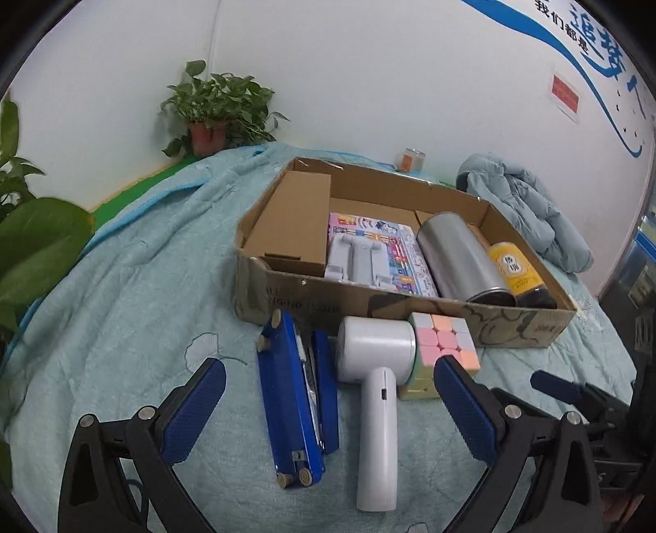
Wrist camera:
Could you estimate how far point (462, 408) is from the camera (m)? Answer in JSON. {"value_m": 0.076}
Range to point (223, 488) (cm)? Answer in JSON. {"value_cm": 12.3}
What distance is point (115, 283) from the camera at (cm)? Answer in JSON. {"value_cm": 22.4}
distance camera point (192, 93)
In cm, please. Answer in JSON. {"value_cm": 53.8}
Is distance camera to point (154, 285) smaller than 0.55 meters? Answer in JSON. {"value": true}
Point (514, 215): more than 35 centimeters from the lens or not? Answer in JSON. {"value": true}
